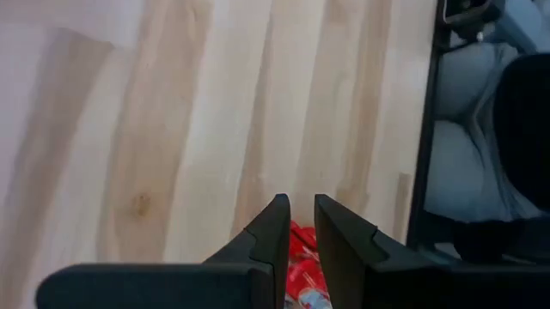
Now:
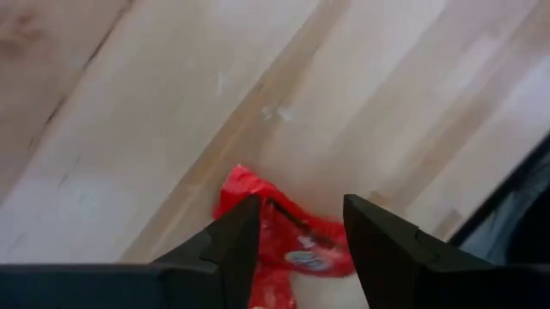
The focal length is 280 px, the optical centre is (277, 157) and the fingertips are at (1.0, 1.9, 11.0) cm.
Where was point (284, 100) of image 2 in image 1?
[258, 169]
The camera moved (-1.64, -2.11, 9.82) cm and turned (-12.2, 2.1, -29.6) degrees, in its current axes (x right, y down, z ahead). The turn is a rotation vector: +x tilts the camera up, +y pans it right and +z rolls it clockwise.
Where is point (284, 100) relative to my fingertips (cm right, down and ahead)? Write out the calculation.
Same point in image 1: (258, 169)
Lens distortion: small
With the camera's turn undone = (258, 169) rotated by (12.2, -2.1, 29.6) degrees = (259, 98)
Shift in x = 259 − 284 = -25 px
Pixels from centre = 259 − 277 = -18 px
Depth = (focal length × move right − pixels from centre × move ahead) ÷ shift = (280 × (-1.64) − (-18) × 9.82) ÷ (-25) = (-459.2 − (-176.76)) ÷ (-25) = -282.44 ÷ (-25) = 11.3 cm
Right of the camera = (x − centre x) × depth ÷ focal length = (284 − 277) × 11.3 ÷ 280 = 0.3 cm
Down from the camera = (y − centre y) × depth ÷ focal length = (100 − 157) × 11.3 ÷ 280 = -2.3 cm
From the fingertips = (right, down, depth) − fingertips = (0.3, -2.3, 11.3) − (1.0, 1.9, 11.0) = (-0.7, -4.2, 0.3) cm
Is that point where the fingertips would close? no
